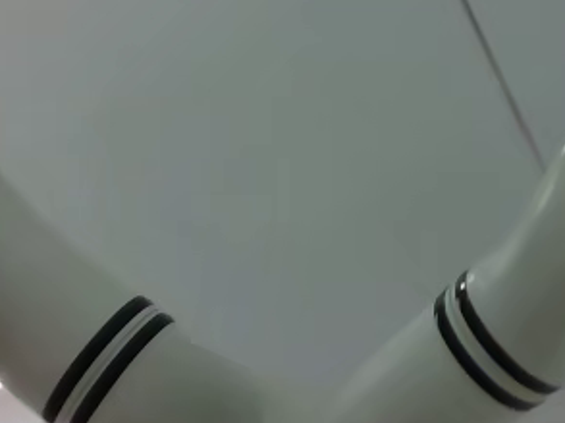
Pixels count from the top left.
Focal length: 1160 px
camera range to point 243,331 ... 93.1 centimetres
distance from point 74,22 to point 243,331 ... 32.3 centimetres
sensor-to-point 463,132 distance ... 88.6 centimetres
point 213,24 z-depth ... 98.4 centimetres
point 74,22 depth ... 104.0 centimetres
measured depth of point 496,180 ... 87.1 centimetres
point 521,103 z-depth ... 87.4 centimetres
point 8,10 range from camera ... 106.9 centimetres
